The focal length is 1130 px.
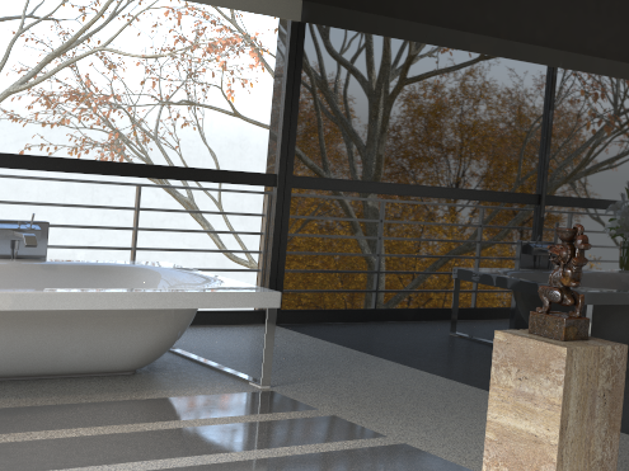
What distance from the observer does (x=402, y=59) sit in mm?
7029

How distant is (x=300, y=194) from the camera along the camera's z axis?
26.0ft

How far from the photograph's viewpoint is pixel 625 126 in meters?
5.52

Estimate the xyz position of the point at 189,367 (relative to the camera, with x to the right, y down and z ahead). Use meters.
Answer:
(-0.68, 0.73, 6.34)

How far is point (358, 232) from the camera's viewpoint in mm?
7346

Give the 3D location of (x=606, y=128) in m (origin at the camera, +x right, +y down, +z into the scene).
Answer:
(1.48, -0.54, 5.62)

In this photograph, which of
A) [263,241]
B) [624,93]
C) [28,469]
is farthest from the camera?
[263,241]

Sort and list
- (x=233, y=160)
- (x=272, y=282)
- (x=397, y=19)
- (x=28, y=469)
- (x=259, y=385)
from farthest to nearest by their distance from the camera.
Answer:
(x=233, y=160), (x=272, y=282), (x=397, y=19), (x=259, y=385), (x=28, y=469)

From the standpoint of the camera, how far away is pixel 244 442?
189 inches

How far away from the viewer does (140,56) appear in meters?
19.3

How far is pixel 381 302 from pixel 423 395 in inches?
46.2

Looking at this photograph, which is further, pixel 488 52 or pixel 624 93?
pixel 488 52

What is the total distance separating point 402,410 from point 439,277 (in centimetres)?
125

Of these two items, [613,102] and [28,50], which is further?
[28,50]

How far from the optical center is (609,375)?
356cm

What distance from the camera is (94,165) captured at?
7319mm

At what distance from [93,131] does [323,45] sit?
7.23 feet

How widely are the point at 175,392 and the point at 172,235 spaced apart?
3908 mm

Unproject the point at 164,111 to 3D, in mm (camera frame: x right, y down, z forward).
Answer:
(-1226, -1026, 9348)

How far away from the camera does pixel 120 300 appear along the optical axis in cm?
542

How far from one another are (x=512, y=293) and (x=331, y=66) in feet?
7.68

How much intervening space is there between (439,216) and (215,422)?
218 centimetres
